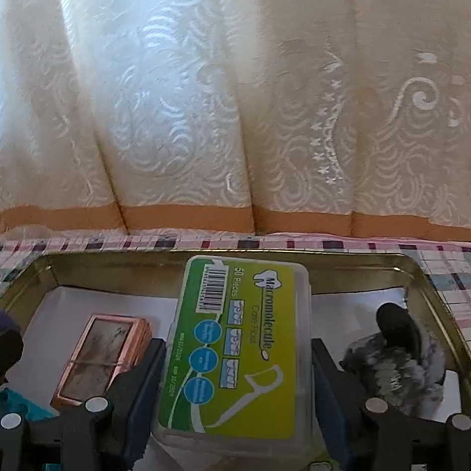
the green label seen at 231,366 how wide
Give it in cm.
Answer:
4.2 centimetres
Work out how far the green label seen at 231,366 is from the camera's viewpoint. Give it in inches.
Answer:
3.8 inches
